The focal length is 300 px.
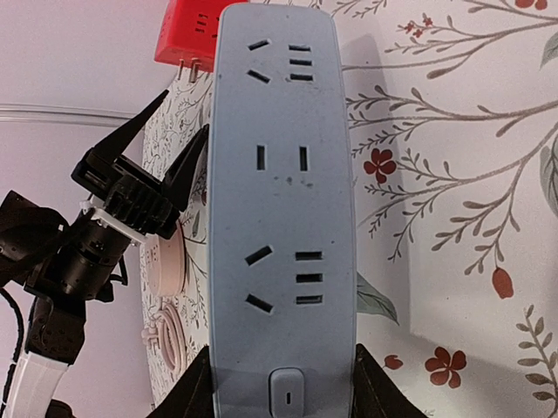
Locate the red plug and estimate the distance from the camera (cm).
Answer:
(193,30), 20.2 cm

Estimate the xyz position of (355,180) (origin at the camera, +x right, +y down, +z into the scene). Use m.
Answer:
(0.032, -0.011, 0.123)

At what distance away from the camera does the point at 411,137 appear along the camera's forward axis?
100 millimetres

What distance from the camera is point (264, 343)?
0.080 metres

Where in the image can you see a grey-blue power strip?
[281, 174]

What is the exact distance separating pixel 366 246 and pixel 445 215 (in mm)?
37

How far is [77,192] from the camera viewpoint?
0.541 meters

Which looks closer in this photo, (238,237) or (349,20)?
(238,237)

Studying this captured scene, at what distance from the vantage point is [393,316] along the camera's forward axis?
0.341 feet

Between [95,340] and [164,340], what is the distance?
342mm

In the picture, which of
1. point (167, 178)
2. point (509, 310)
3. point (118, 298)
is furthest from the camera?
point (118, 298)

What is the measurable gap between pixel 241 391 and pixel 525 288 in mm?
90

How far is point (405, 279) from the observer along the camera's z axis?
3.97 inches

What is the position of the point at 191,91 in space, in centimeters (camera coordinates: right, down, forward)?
(-10.3, -13.4, 31.5)

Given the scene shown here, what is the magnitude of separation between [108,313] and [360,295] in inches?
26.35

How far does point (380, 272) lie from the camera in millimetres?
111

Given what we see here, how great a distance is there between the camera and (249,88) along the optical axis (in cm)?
9.0

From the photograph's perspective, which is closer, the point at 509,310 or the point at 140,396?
the point at 509,310

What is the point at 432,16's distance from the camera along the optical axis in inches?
3.44
